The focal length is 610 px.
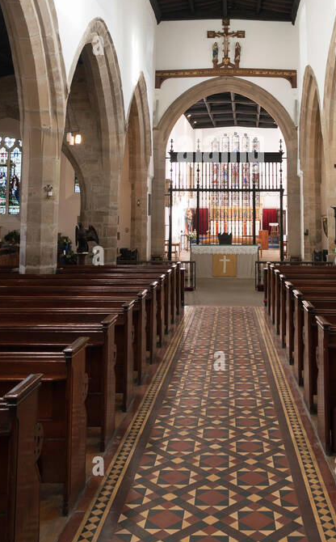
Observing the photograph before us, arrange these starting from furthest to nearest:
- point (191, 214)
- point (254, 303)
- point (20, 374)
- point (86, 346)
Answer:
point (191, 214) → point (254, 303) → point (86, 346) → point (20, 374)

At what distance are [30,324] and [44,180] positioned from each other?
3594 mm

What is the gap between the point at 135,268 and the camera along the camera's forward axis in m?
8.30

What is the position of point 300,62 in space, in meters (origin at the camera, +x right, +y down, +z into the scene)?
(3.16, -4.98, 13.99)

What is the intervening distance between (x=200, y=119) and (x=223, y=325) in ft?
60.7

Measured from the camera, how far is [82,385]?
342 centimetres

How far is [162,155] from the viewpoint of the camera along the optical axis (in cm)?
1485

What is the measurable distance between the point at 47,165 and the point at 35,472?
5.26 meters

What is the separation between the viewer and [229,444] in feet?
13.4

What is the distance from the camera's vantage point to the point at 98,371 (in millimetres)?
4115

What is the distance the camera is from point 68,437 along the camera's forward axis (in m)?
3.20

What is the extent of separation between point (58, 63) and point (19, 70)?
18.8 inches

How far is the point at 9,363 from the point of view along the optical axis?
320 cm

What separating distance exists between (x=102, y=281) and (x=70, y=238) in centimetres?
1075

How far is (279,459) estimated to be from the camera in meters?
3.82

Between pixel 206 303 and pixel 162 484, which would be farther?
pixel 206 303

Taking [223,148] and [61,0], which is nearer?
[61,0]

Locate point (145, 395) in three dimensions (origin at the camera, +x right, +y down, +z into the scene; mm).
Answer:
(-169, 995, 5210)

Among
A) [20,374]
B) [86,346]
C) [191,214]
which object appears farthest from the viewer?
[191,214]

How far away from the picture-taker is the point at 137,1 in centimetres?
1208

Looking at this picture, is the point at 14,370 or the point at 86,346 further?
the point at 86,346

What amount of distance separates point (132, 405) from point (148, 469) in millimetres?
1249

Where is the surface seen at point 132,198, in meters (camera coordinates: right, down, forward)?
(-0.81, -1.71, 14.31)
